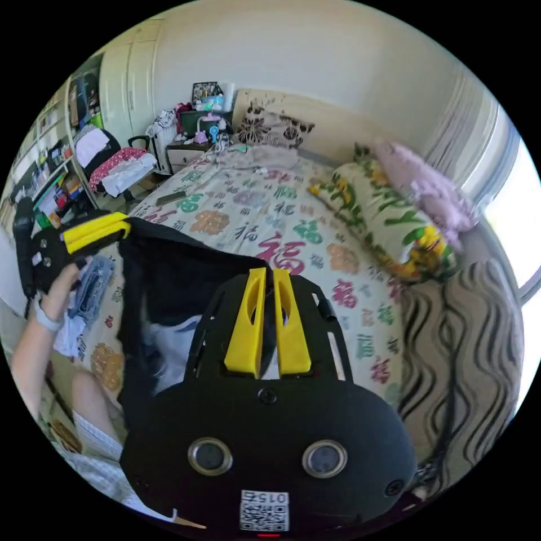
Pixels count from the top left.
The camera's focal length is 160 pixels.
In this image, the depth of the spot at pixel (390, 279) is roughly 648 mm.
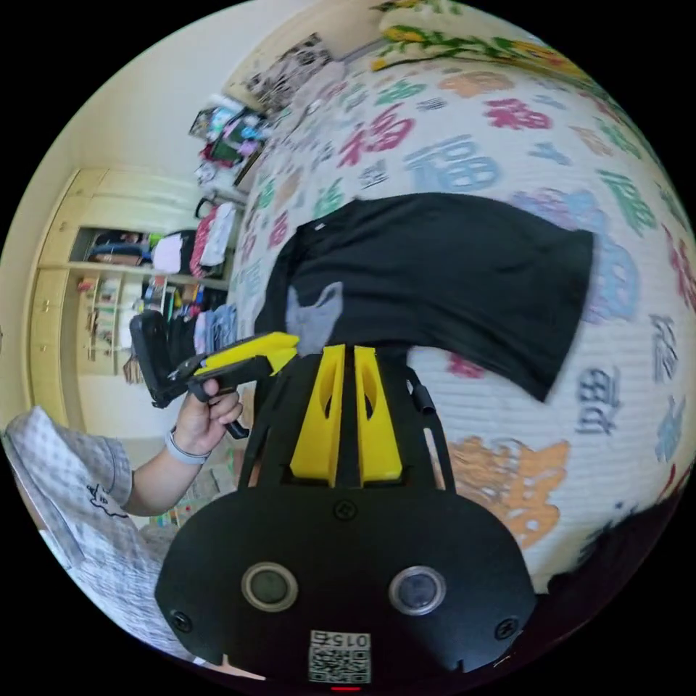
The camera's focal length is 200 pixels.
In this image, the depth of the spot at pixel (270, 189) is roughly 614 mm.
